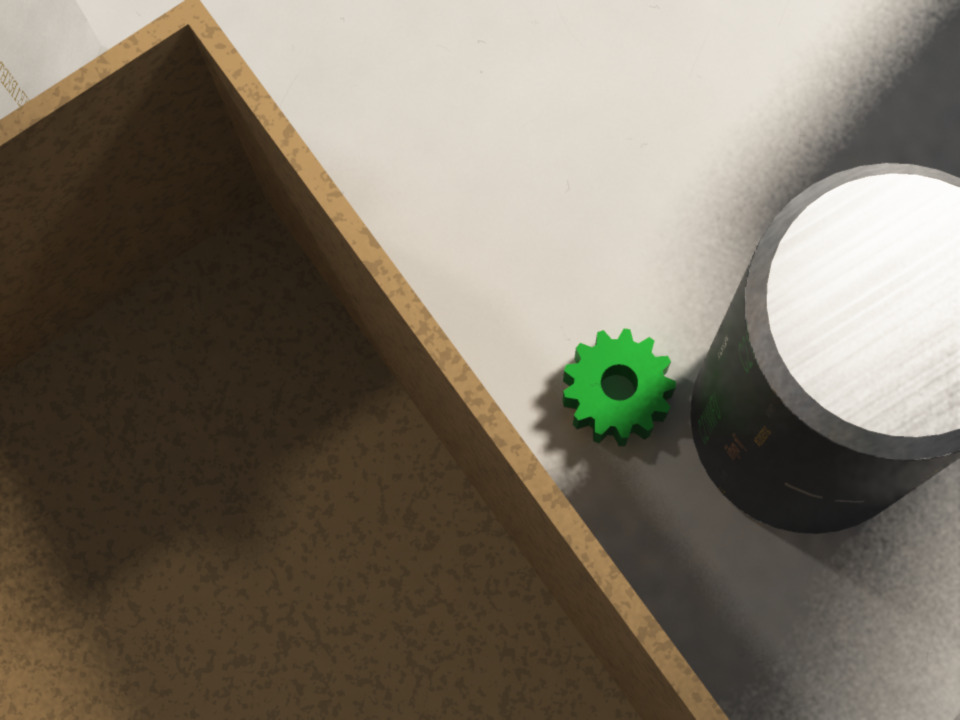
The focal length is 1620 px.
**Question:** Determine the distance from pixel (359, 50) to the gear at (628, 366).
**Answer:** About 5.1 inches

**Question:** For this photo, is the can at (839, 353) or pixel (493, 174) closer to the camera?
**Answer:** The can at (839, 353)

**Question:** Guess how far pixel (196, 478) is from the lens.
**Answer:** About 18.1 inches

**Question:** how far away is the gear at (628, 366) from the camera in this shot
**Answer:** About 17.9 inches

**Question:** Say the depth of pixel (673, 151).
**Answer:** About 19.0 inches

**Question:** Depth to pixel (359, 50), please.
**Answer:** About 19.4 inches

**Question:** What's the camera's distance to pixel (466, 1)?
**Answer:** About 19.5 inches

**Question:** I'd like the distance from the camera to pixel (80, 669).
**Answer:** About 17.6 inches

